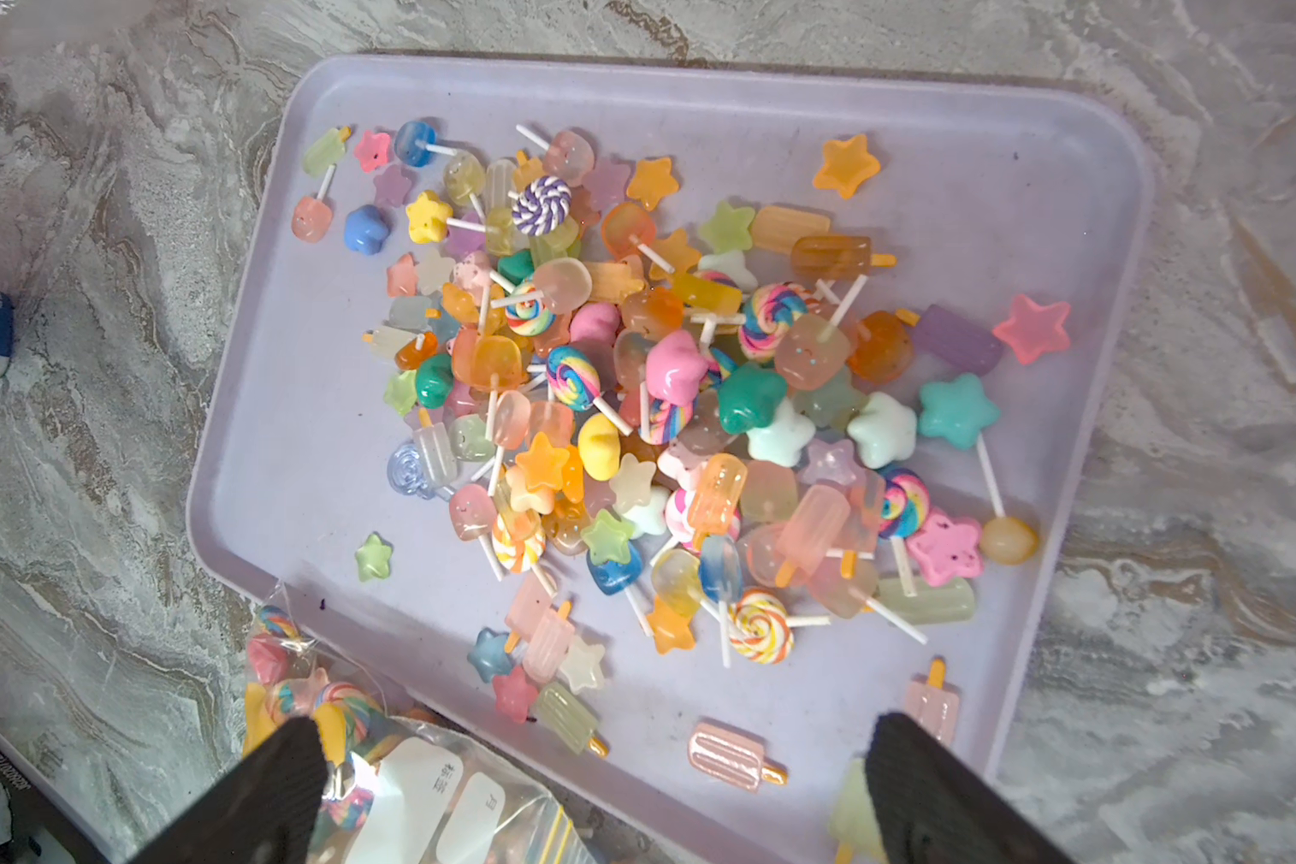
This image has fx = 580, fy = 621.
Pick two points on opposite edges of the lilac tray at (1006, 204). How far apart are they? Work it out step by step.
Actual span ≈ 38.2 cm
Opposite edges: (238, 305), (1061, 534)
Span in the image = √((1061 − 238)² + (534 − 305)²) = 854 px
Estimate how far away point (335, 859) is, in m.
0.215
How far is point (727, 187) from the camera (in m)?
0.234
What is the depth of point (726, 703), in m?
0.219
